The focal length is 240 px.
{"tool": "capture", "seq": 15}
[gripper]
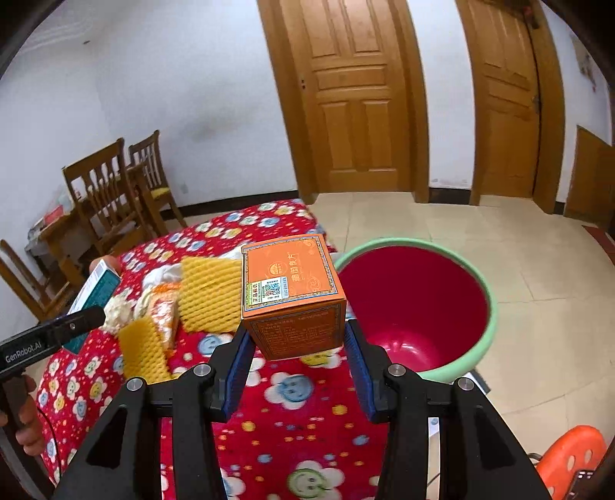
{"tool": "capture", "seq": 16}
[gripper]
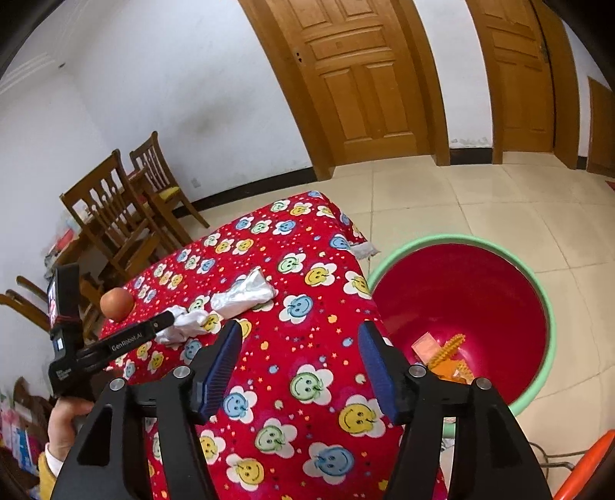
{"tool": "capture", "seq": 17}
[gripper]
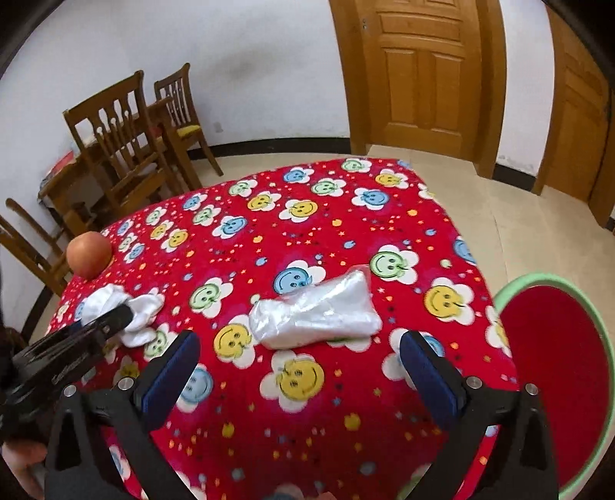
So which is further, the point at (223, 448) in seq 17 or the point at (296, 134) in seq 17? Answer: The point at (296, 134) in seq 17 is deeper.
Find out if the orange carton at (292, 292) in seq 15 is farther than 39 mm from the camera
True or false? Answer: True.
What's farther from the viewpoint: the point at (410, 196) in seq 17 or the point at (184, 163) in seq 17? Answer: The point at (184, 163) in seq 17 is more distant.
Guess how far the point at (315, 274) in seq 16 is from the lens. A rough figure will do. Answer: Estimated at 274 mm.
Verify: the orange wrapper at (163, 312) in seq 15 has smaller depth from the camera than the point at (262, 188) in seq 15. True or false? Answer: True.
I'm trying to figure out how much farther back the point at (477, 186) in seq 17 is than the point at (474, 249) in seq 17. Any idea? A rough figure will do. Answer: 261 mm farther.
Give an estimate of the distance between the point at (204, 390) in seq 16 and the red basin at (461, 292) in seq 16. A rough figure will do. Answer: 365 mm or so.
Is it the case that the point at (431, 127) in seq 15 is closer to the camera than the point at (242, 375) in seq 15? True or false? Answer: False.
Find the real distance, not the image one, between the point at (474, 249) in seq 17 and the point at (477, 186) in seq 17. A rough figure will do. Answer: About 565 mm.
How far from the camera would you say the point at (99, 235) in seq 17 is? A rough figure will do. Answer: It's 246 mm away.
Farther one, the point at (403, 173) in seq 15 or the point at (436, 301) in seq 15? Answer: The more distant is the point at (403, 173) in seq 15.
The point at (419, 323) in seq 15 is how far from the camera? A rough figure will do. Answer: Close to 415 mm.
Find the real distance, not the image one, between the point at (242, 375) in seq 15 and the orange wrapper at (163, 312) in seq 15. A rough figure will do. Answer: About 207 mm.
